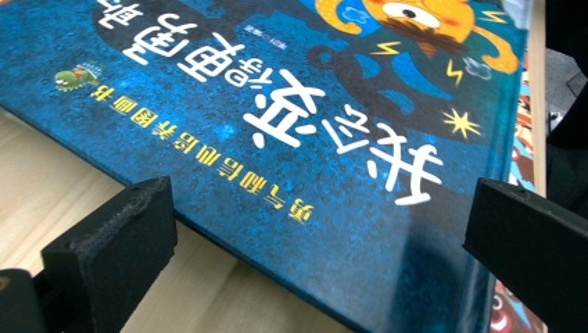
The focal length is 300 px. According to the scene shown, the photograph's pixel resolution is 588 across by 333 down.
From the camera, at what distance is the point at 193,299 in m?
0.121

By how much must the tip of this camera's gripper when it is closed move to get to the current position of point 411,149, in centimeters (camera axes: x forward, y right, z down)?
(0.6, 3.7, -1.4)

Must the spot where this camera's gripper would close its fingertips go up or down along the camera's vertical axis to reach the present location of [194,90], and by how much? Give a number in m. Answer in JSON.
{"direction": "up", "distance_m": 0.036}

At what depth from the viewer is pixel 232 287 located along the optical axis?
0.126m

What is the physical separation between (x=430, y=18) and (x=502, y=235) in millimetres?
171

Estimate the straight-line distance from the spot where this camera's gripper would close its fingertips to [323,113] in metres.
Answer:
0.031

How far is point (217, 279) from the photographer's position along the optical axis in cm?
12.7

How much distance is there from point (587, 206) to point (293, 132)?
29.2cm

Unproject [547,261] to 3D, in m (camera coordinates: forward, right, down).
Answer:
(0.064, 0.055, 0.020)

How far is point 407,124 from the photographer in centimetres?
13.0

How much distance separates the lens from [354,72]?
0.486 feet

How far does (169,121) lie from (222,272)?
6.7cm

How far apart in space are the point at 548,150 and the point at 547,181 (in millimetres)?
59

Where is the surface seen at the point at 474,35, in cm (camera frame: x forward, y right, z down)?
(19.2, 11.7, -8.5)

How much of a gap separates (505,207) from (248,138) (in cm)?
7.8

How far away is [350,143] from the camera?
11.5cm

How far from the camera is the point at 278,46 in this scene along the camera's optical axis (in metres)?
0.148

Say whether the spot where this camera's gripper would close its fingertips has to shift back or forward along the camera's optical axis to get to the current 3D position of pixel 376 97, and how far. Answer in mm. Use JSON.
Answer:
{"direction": "forward", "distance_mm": 25}

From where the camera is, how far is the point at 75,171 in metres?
0.138

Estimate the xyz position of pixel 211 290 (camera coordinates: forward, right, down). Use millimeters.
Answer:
(124, -34, 51)

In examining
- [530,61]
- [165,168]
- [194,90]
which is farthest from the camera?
[530,61]

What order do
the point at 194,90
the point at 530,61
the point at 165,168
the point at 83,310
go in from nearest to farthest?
the point at 83,310 → the point at 165,168 → the point at 194,90 → the point at 530,61

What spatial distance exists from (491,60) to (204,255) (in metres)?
0.194

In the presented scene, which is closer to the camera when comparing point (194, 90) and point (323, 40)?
point (194, 90)

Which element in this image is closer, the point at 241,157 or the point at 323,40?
the point at 241,157

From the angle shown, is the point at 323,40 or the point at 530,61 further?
the point at 530,61

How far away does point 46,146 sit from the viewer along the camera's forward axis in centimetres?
14.2
